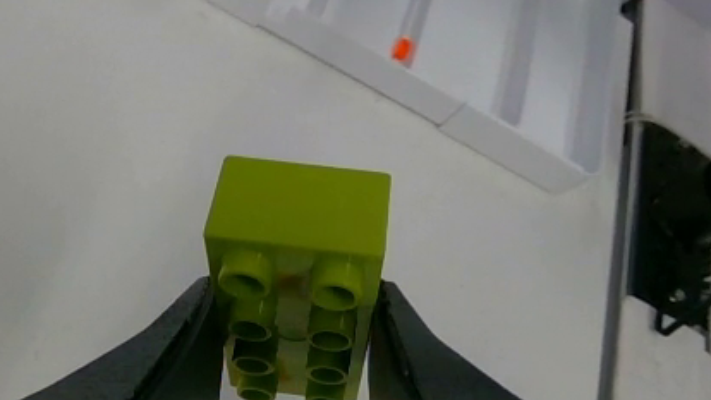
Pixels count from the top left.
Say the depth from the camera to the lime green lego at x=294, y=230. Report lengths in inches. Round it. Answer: ~5 inches
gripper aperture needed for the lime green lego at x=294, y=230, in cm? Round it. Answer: ~3 centimeters
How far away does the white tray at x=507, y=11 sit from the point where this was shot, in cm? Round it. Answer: ~65 centimeters
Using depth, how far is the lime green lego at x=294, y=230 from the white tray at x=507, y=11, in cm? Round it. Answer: ~60 centimeters
